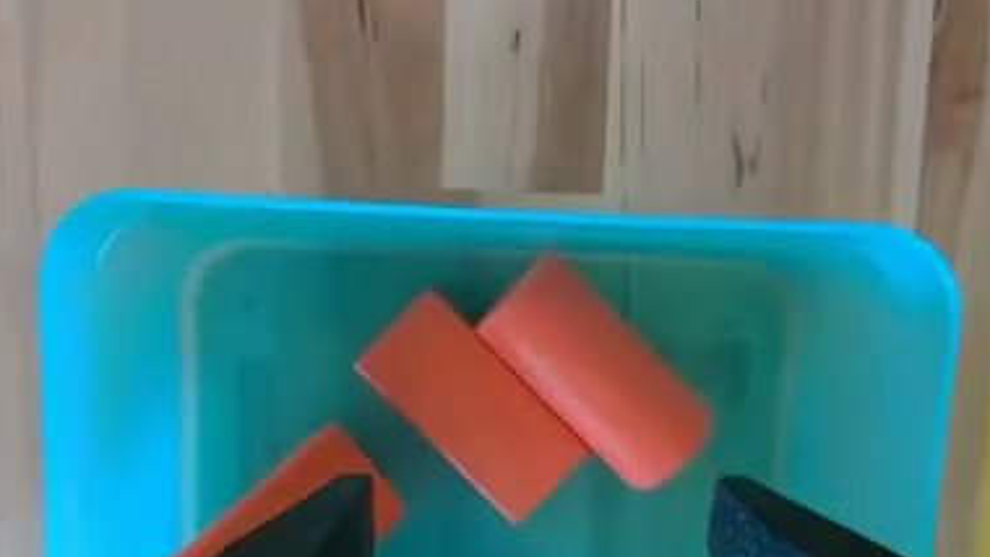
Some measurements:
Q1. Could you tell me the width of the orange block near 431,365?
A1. about 2.6 centimetres

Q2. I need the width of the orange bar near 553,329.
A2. about 2.8 centimetres

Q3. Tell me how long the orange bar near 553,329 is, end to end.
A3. about 6.1 centimetres

